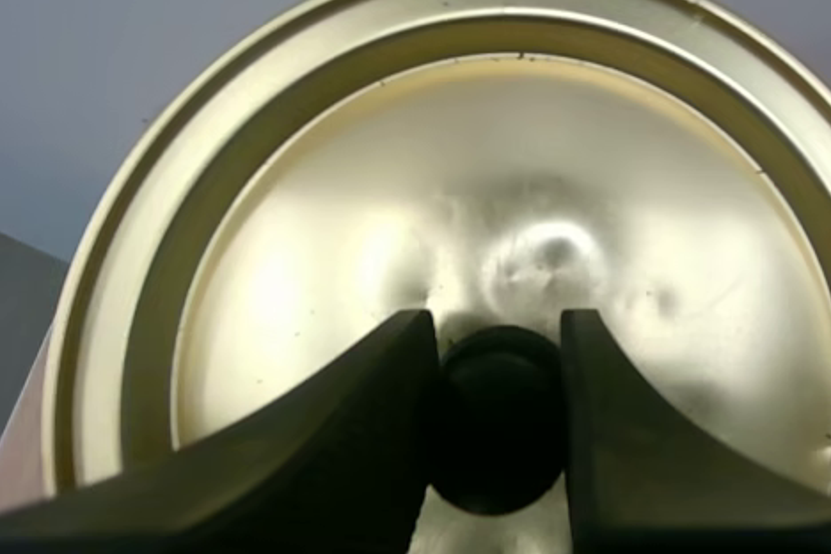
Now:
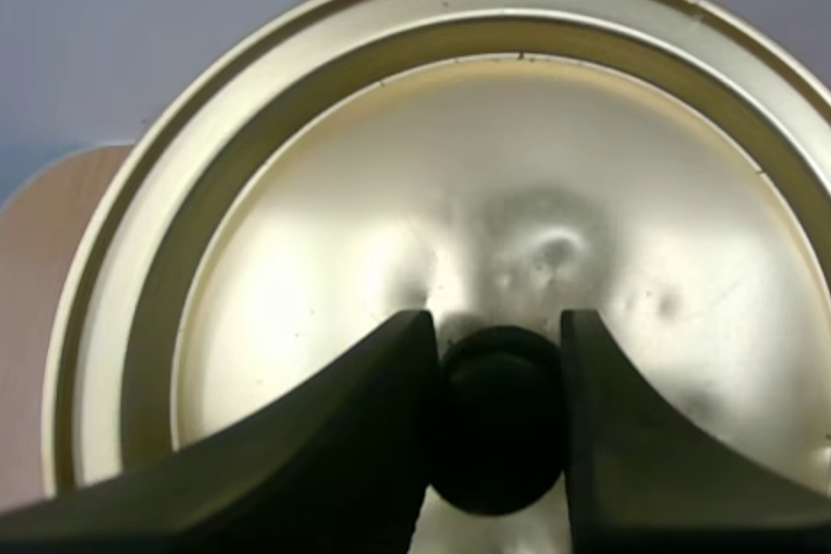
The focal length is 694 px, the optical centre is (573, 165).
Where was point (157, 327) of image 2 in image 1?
moved
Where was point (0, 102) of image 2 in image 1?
[102, 141]
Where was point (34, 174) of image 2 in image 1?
hidden
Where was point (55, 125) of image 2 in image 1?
hidden
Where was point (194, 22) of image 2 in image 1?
hidden
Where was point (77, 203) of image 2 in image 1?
hidden
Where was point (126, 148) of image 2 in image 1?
hidden
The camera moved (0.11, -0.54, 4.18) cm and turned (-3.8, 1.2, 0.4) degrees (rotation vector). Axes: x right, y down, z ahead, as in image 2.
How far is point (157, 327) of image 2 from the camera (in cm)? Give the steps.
Match in image 1: it moved, so can't triangulate
Depth by eye: about 14.3 cm
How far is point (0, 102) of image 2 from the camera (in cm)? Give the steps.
Match in image 1: (102, 141)
Lens distortion: too large to triangulate
Depth by eye: about 27.5 cm
